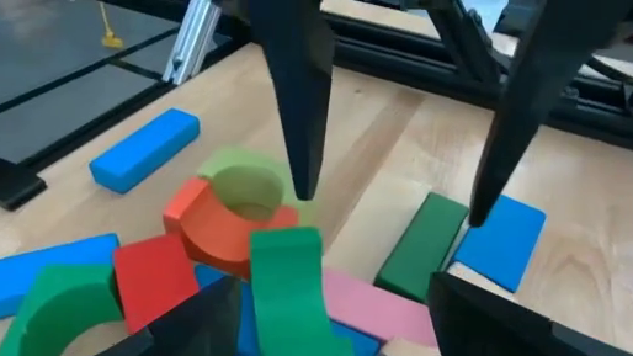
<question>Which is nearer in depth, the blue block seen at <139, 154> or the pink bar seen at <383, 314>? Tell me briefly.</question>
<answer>It's the pink bar.</answer>
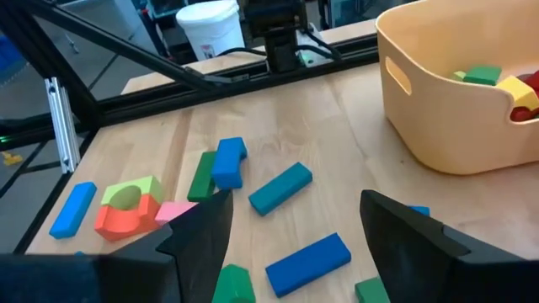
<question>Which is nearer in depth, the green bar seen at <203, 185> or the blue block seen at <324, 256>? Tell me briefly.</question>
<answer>It's the blue block.</answer>
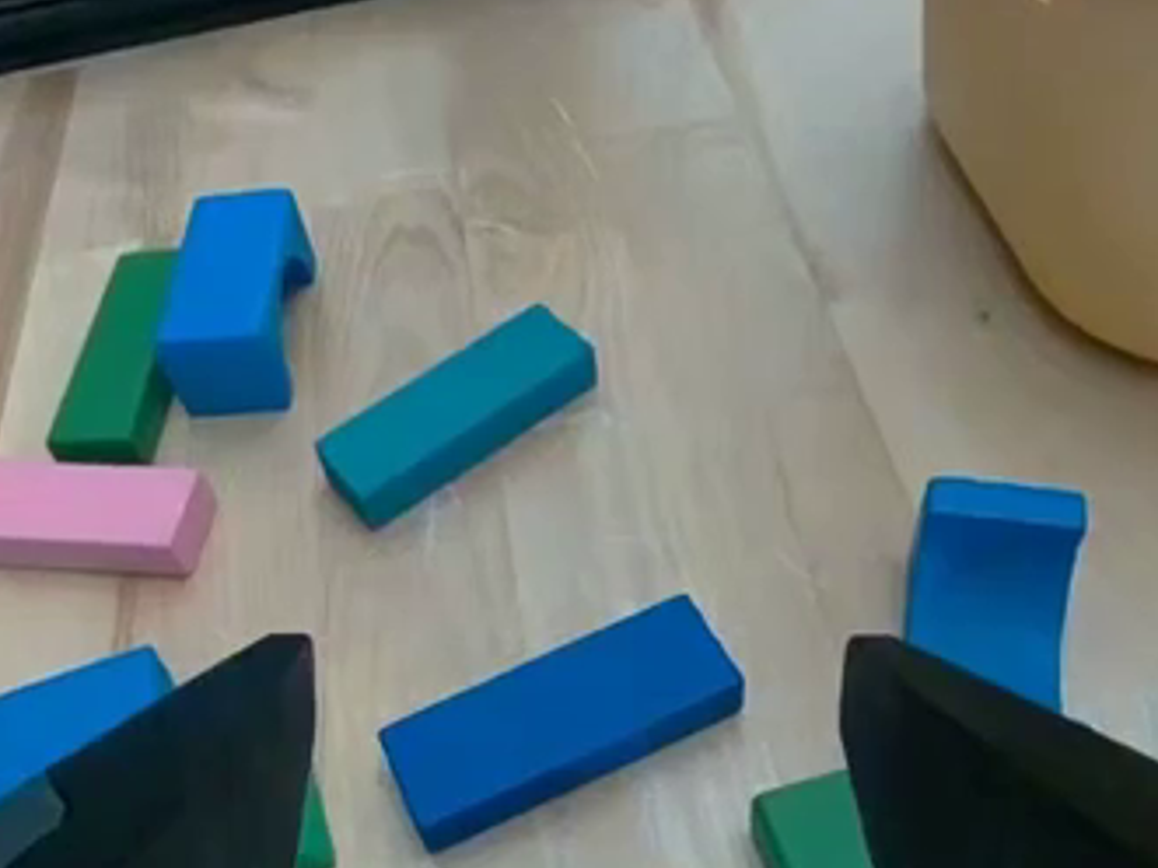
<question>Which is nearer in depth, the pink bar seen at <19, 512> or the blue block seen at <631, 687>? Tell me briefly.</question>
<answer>It's the blue block.</answer>
